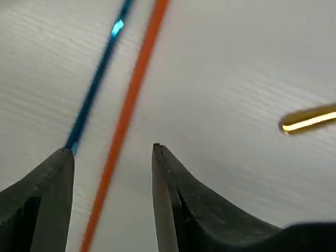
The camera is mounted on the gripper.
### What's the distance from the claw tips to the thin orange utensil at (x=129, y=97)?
It measures 71 mm.

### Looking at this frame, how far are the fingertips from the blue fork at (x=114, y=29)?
Estimated at 91 mm.

